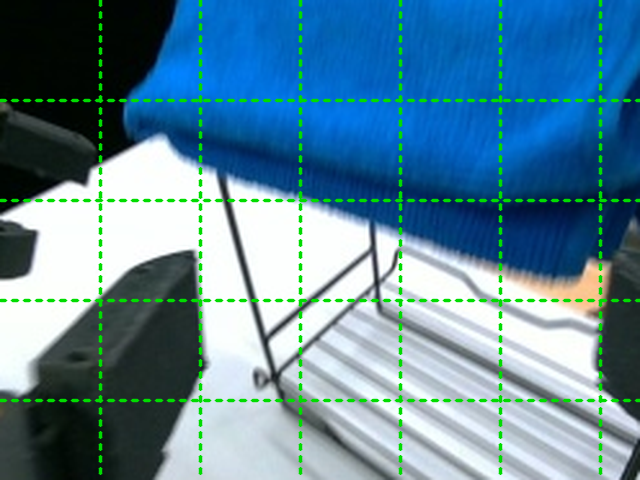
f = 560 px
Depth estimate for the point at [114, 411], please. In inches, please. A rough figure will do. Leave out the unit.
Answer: 3
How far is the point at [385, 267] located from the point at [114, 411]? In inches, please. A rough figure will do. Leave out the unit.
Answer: 16
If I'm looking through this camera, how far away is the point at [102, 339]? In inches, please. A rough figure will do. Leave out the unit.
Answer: 3
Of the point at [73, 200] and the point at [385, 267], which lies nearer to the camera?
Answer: point at [385, 267]
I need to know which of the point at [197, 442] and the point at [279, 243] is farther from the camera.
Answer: point at [279, 243]
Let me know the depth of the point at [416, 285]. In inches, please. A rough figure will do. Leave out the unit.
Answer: 18
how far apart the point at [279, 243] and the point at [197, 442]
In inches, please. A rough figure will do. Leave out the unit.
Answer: 8
